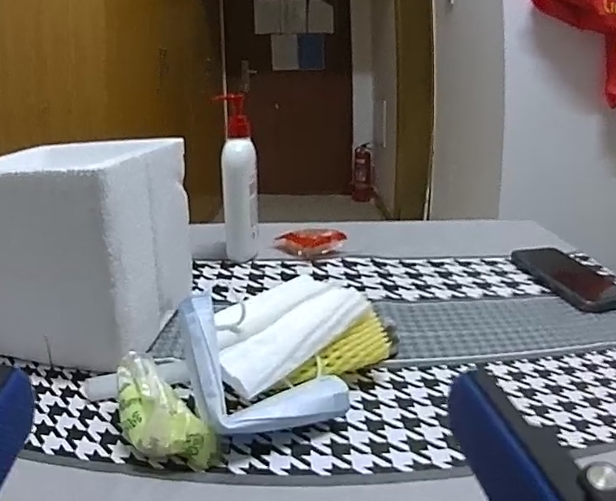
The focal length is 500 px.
Q: Where along the depth axis is the spot at (121, 21), counting from the camera?
1: 2ft 2: 5ft 3: 10ft
A: 2
Q: Distance of the spot at (160, 96) relative to the spot at (241, 426)?
1: 7ft 2: 31ft 3: 14ft
A: 1
Q: How much distance separates the camera from the spot at (466, 6)?
1: 24ft 2: 11ft 3: 2ft 4: 5ft
A: 4
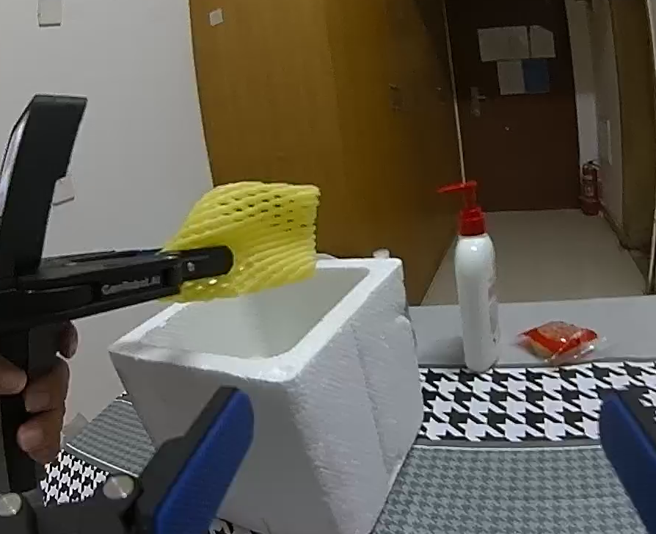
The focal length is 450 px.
Q: Where along the depth axis is the spot at (564, 222), counting from the camera?
1: 10ft 2: 6ft 3: 31ft 4: 18ft
A: 1
Q: Distance of the spot at (564, 222) relative to the spot at (653, 505)?
1: 6ft 2: 11ft
A: 2
Q: How much distance separates the camera from the spot at (521, 232)?
1: 5ft 2: 10ft 3: 18ft 4: 33ft
A: 2
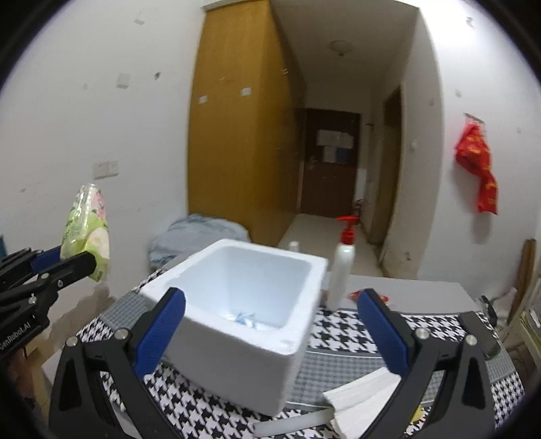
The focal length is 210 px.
Q: Where along the depth axis is the spot at (371, 147), counting from the camera?
1: 5ft 2: 9ft 3: 36ft 4: 18ft
A: 2
Q: Distance of the spot at (323, 91) relative to the spot at (299, 174)?
1: 5ft 2: 10ft
A: 1
Q: How much distance separates the camera from the spot at (330, 208)?
1: 38ft 2: 21ft 3: 12ft
A: 3
